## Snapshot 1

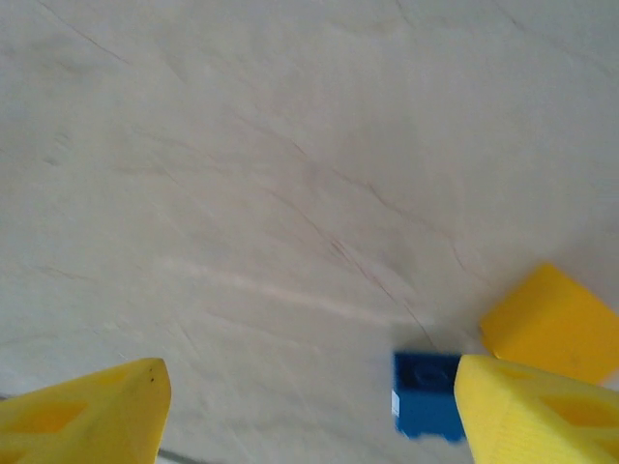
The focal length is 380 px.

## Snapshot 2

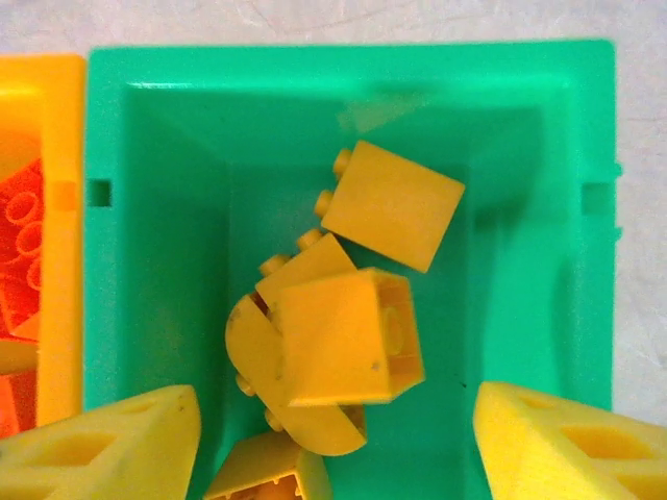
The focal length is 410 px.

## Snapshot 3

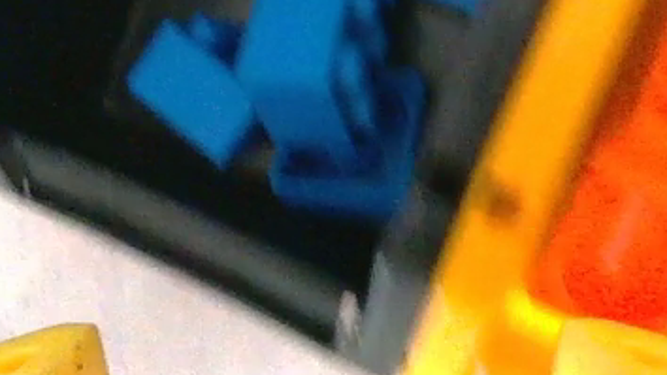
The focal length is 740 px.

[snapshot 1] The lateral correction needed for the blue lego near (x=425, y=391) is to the right.
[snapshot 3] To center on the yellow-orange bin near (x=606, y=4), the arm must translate right.
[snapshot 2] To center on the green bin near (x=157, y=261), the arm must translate left.
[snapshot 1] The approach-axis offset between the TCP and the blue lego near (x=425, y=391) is 0.041 m.
